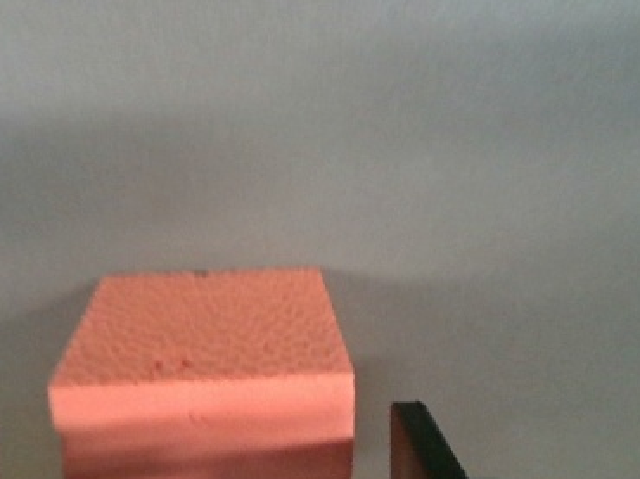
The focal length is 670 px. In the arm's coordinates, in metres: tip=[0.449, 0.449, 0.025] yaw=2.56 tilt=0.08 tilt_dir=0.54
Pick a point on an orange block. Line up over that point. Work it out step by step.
Orange block: at (203, 426)
Going straight down, the gripper lands at: (195, 412)
Offset right in the picture ≈ 0.005 m
Offset up in the picture ≈ 0.019 m, ignoring height (the point only appears below the landing spot because of the viewpoint)
Picture right, in the arm's axes = (cos(yaw), sin(yaw)) = (cos(2.56), sin(2.56)) = (-0.836, 0.549)
Picture up, in the arm's axes = (-sin(yaw), cos(yaw)) = (-0.549, -0.836)
Move = offset right × picture right + offset up × picture up = 0.005 × (-0.836, 0.549) + 0.019 × (-0.549, -0.836) = (-0.015, -0.013) m
New position = tip + move = (0.449, 0.449) + (-0.015, -0.013) = (0.434, 0.436) m
Length of the move = √((-0.015)² + (-0.013)²) = 0.01985 m
Lined up before moving (within 0.02 m)? 0.01985 < 0.02, so yes
